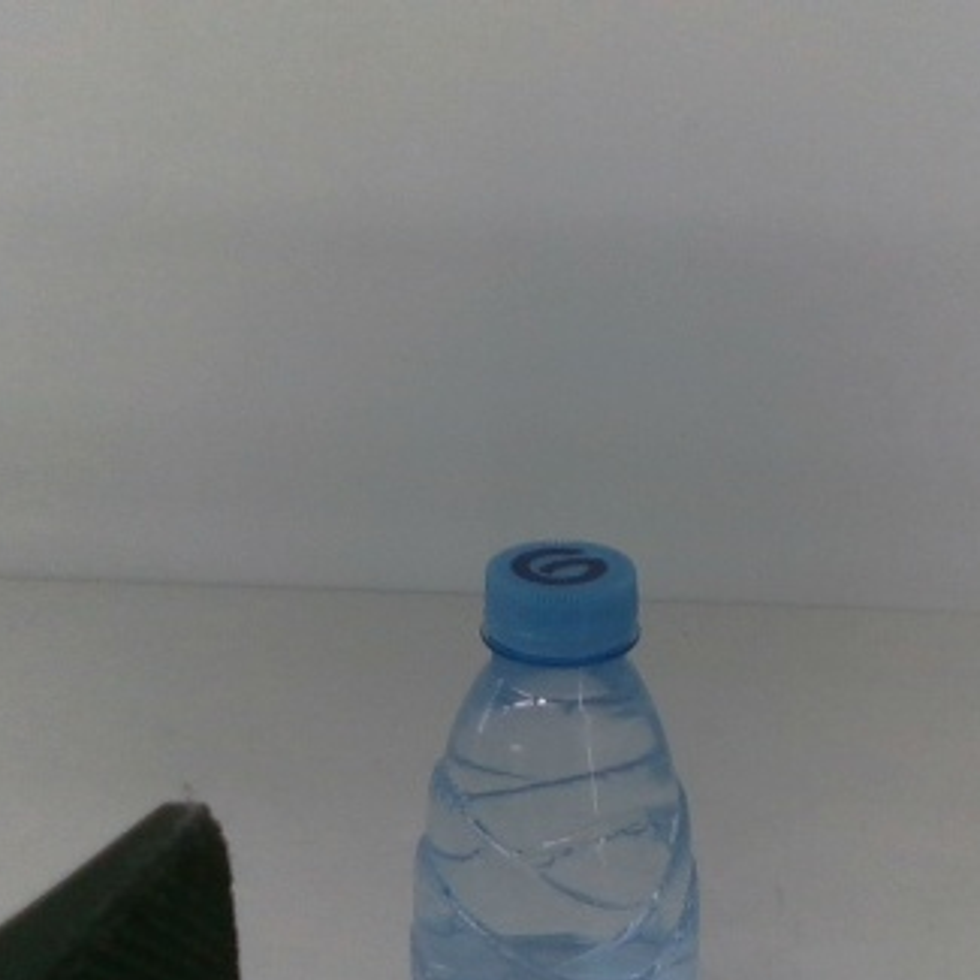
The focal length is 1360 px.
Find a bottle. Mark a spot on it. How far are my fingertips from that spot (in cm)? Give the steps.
Where the fingertips would meet: pixel (655, 904), depth: about 11.9 cm
Bottle: pixel (556, 900), depth: about 26.9 cm
Ahead = object depth - fingertip depth = 26.9 - 11.9 = 15.0 cm
Right of the fingertips: about -1.1 cm
Down from the fingertips: about 3.9 cm
Total distance = sqrt(ahead^2 + right^2 + down^2) = sqrt(15.0^2 + (-1.1)^2 + 3.9^2) = 15.5 cm
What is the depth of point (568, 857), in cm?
26.7
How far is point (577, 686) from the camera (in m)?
0.26
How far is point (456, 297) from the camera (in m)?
0.61
